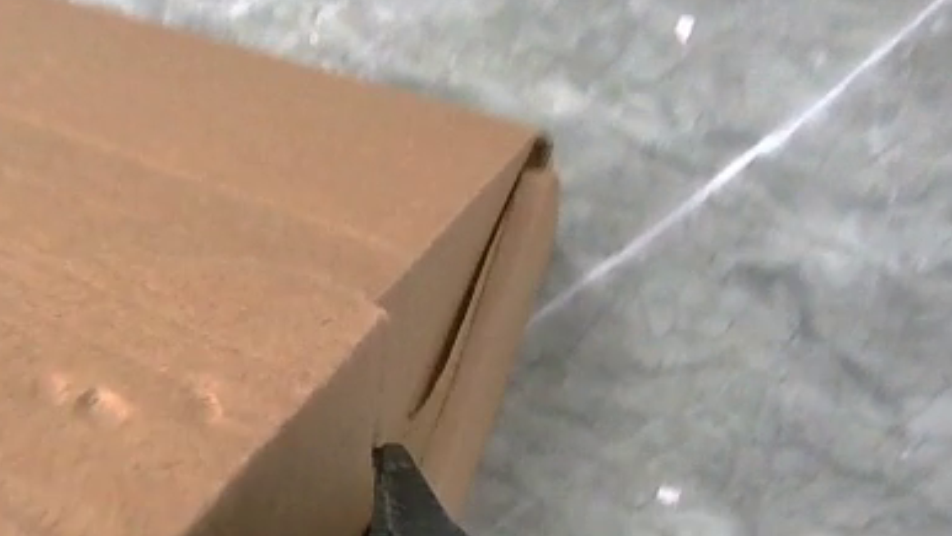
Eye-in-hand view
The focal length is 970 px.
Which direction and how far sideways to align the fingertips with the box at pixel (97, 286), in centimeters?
left by 2.9

